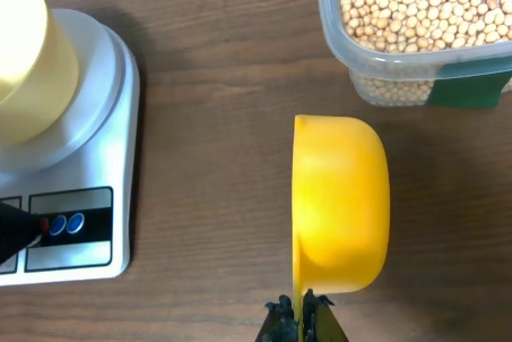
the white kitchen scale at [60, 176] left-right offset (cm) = left: 17
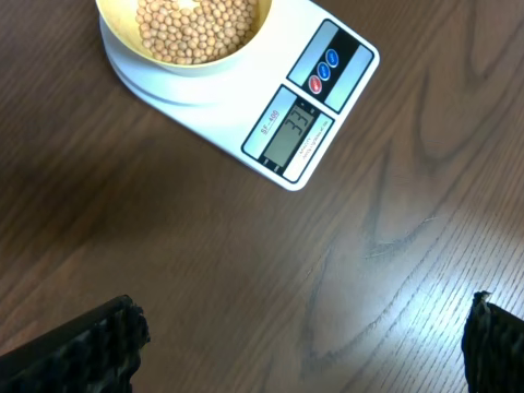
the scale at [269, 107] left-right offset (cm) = left: 3
